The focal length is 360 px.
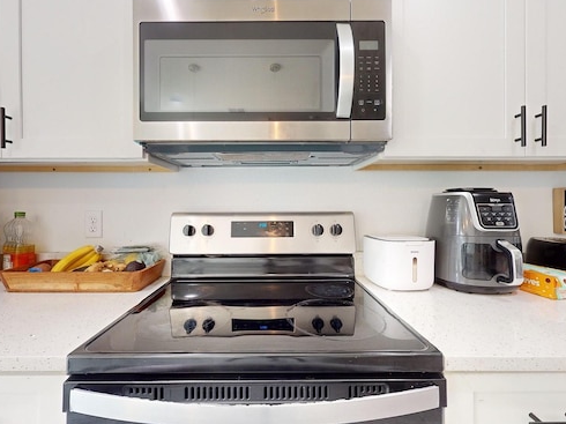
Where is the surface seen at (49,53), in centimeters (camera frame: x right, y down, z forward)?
(-73, -49, 105)

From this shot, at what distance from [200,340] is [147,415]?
0.18m

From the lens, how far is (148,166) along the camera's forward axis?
4.43 ft

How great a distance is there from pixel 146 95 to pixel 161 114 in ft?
0.23

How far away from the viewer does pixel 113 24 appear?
1059 mm

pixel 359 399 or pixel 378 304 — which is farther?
pixel 378 304

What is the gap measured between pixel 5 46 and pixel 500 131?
156 cm

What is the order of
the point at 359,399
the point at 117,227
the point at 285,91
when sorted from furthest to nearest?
the point at 117,227 → the point at 285,91 → the point at 359,399

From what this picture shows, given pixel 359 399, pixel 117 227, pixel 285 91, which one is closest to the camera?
pixel 359 399

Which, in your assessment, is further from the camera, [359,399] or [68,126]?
[68,126]

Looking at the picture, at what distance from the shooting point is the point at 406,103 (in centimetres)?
112

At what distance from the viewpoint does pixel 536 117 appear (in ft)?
3.74

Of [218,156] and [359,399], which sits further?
[218,156]

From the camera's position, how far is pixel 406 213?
147 cm

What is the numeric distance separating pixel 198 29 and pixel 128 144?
40cm

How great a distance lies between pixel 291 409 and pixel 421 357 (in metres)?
0.28

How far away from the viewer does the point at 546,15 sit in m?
1.14

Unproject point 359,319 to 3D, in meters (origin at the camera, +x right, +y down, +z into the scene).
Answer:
(0.20, 0.28, 0.96)

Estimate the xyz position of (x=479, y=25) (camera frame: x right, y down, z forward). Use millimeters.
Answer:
(605, -576, 1122)

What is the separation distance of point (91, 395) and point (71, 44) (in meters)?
1.00

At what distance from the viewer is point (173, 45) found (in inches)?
39.2

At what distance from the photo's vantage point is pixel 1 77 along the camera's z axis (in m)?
1.04

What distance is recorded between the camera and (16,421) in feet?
2.34
